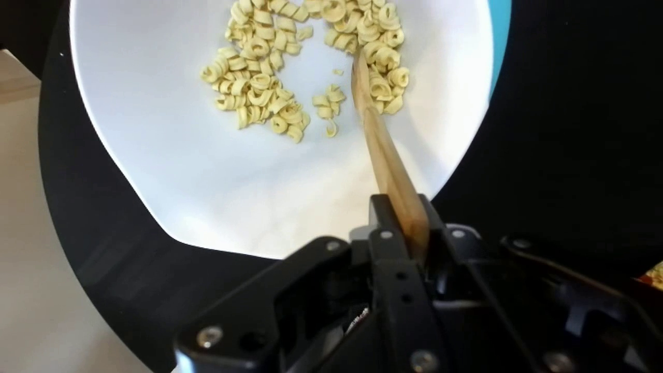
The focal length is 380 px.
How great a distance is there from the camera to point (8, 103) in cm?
105.4

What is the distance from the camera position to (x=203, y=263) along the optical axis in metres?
0.568

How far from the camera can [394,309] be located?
86 mm

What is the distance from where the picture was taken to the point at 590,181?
42.9 cm

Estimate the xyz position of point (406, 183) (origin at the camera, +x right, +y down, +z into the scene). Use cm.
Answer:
(3.1, -0.2, 16.2)

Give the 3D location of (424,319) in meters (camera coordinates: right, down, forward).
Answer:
(0.019, 0.028, 0.081)

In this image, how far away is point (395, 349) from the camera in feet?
0.236

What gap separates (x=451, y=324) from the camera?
3.53 inches

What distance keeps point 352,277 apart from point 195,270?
0.515 m

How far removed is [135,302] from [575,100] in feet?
2.237

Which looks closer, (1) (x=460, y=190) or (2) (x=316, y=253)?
(2) (x=316, y=253)

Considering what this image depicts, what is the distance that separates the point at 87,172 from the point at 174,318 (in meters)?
0.276

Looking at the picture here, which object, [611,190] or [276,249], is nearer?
[276,249]

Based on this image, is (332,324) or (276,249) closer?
(332,324)

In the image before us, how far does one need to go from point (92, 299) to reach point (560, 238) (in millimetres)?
716

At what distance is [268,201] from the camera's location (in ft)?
1.229

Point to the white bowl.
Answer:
(223, 181)

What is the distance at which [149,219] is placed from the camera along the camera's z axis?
539mm
